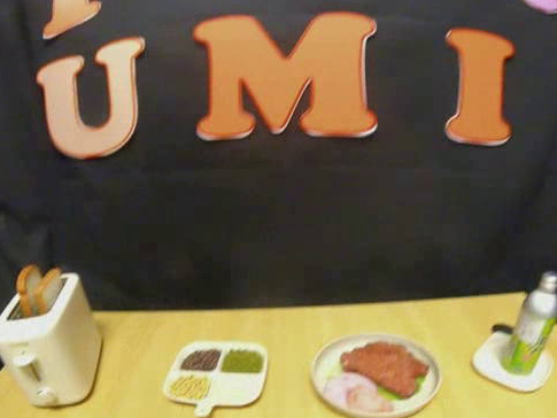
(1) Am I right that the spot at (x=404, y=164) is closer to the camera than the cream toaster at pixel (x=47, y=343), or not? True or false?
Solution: False.
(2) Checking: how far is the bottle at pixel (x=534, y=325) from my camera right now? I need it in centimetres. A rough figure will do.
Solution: About 43 centimetres.
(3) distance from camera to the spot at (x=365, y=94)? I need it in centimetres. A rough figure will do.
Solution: About 68 centimetres.
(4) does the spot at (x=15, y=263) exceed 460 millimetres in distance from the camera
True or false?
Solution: True.
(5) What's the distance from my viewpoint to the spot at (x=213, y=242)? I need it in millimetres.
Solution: About 785 millimetres.
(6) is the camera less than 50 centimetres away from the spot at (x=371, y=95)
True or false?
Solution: False.
